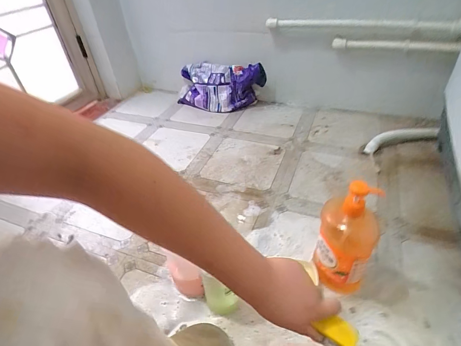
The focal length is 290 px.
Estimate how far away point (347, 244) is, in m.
0.513
